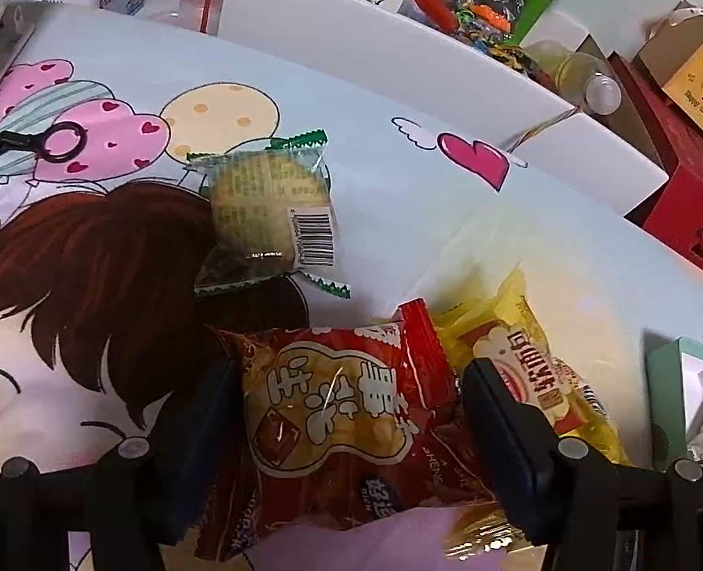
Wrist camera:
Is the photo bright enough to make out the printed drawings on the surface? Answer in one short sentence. Yes, the lighting is bright enough to see the printed drawings clearly.
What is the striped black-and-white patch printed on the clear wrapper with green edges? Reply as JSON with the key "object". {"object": "barcode"}
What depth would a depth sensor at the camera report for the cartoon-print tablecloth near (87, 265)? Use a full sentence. Measured from the camera, the cartoon-print tablecloth near (87, 265) is 0.142 metres away.
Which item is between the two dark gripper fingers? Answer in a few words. the red snack packet
